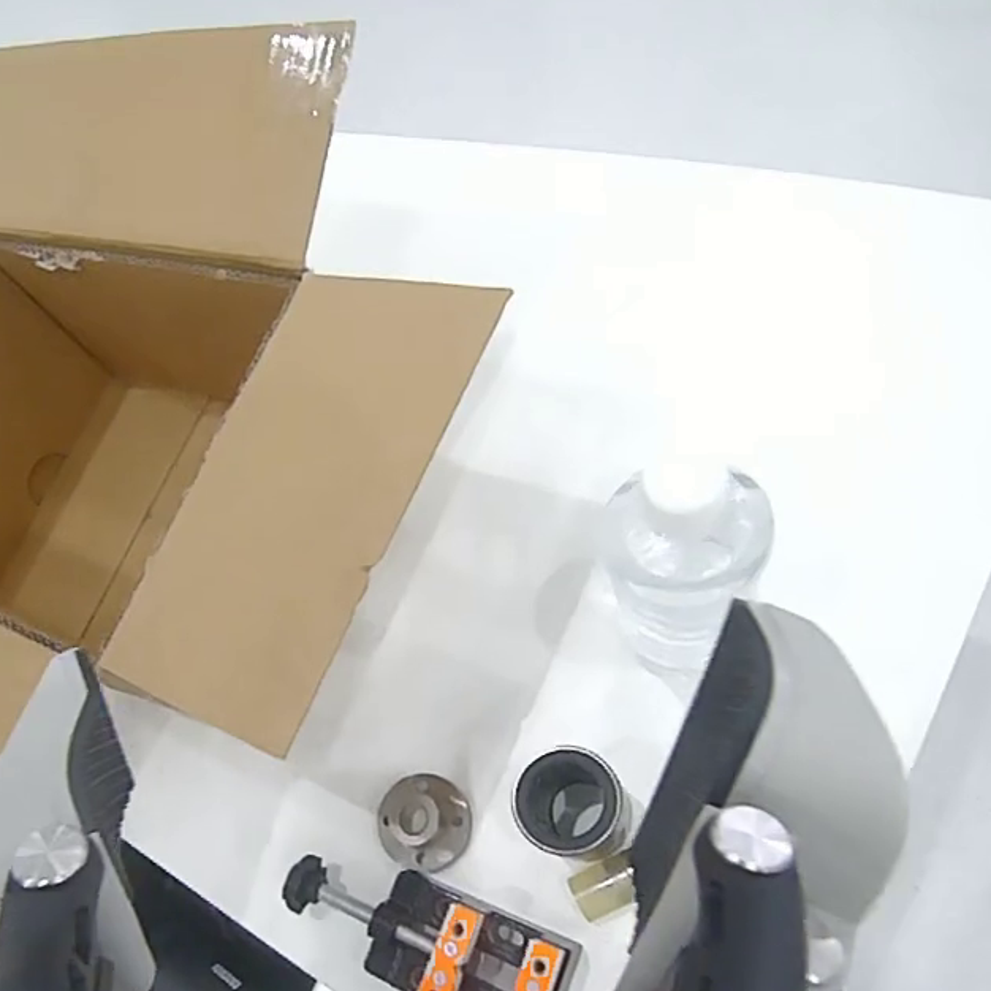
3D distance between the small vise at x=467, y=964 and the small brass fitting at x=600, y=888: 7.8 cm
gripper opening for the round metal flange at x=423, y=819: 5.4 cm
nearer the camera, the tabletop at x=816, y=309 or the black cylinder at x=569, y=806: The black cylinder
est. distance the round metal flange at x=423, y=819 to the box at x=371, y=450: 21.8 cm
